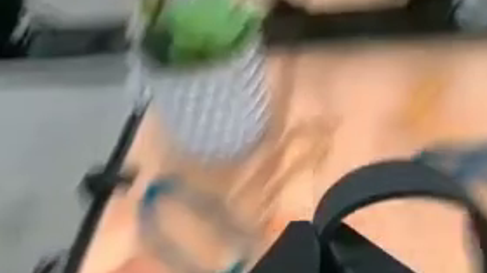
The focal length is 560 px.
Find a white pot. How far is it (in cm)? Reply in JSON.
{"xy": [209, 98], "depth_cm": 55.2}
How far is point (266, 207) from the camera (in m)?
0.558
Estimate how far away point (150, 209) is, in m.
0.584
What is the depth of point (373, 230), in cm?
51.7
